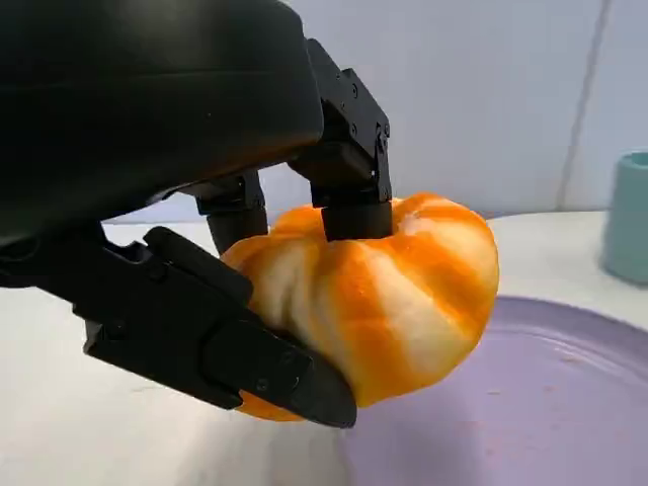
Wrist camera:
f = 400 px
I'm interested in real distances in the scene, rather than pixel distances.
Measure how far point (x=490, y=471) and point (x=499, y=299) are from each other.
11.1 centimetres.

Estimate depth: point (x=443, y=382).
22.9 centimetres.

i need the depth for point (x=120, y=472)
19.8 centimetres.

